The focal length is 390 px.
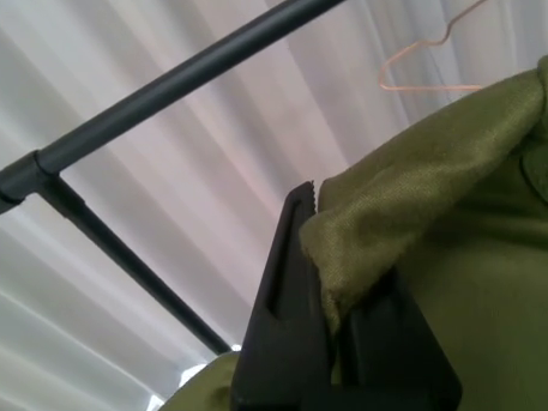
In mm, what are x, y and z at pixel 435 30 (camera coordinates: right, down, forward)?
(401, -434, 943)

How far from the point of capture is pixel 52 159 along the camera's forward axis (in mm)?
360

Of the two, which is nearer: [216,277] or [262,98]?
[262,98]

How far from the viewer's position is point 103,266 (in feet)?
3.818

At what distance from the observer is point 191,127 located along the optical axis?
1006mm

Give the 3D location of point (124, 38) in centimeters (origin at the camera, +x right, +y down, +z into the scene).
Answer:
(-31.3, -34.9, 81.9)

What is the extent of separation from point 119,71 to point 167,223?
463 millimetres

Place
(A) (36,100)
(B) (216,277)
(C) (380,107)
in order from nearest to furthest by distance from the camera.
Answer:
(A) (36,100) < (C) (380,107) < (B) (216,277)

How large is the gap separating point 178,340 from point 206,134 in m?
0.805

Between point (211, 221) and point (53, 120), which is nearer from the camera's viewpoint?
point (53, 120)

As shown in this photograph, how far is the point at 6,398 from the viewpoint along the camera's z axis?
129.3 cm

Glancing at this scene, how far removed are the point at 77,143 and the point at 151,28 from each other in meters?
0.560

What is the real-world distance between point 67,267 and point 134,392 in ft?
1.948

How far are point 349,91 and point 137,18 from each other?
1.764 feet

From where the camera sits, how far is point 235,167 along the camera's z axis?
3.626 ft

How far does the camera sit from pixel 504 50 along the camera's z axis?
1.031 meters

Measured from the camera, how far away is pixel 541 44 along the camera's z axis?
1.047 metres

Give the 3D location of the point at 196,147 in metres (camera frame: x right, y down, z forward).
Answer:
(-0.207, -0.154, 1.044)

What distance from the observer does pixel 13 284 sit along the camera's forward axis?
43.55 inches

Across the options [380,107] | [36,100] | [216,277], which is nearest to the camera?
[36,100]

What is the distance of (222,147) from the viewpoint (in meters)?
1.062

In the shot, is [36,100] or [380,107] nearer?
[36,100]

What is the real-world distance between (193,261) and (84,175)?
423mm
